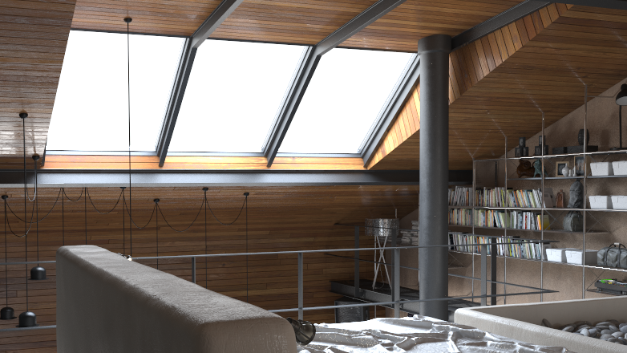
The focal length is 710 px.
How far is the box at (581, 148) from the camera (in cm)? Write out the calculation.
Edges: (566, 149), (598, 148)
True span ≈ 33.2 cm
Span in the image = √((598 - 566)² + (149 - 148)²) = 32 px
Depth = focal length · true span / span in the image = 710 · 33.2 / 32 = 736.6 cm
